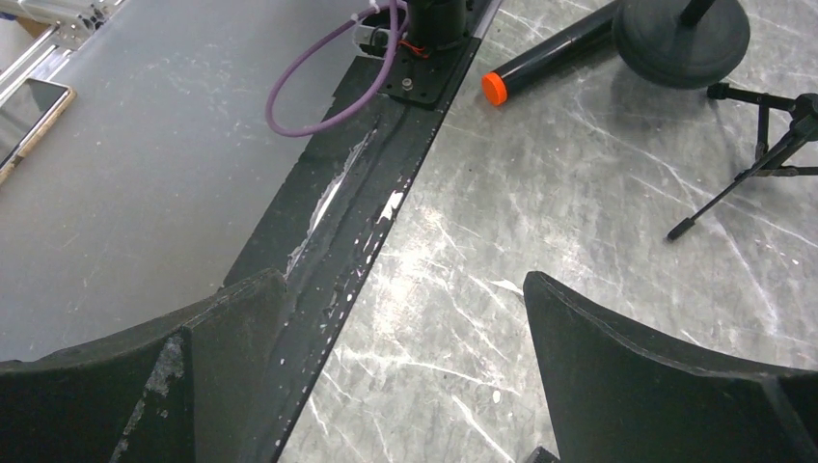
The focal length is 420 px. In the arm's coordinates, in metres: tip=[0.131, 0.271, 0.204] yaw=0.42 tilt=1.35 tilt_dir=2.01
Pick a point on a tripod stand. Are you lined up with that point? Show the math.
Tripod stand: pixel (777, 156)
Spot straight below the gripper: (435, 370)
Gap right in the picture ≈ 0.279 m
Gap up in the picture ≈ 0.151 m
Picture right, in the arm's axes = (cos(yaw), sin(yaw)) = (cos(0.42), sin(0.42)) = (0.913, 0.408)
Picture up, in the arm's axes = (-sin(yaw), cos(yaw)) = (-0.408, 0.913)
Move = gap right × picture right + gap up × picture up = 0.279 × (0.913, 0.408) + 0.151 × (-0.408, 0.913) = (0.193, 0.252) m
Goal = tip + move = (0.131, 0.271) + (0.193, 0.252) = (0.324, 0.523) m
Distance to move = √(0.193² + 0.252²) = 0.317 m
Lined up (within 0.02 m)? 0.317 ≥ 0.02, so no
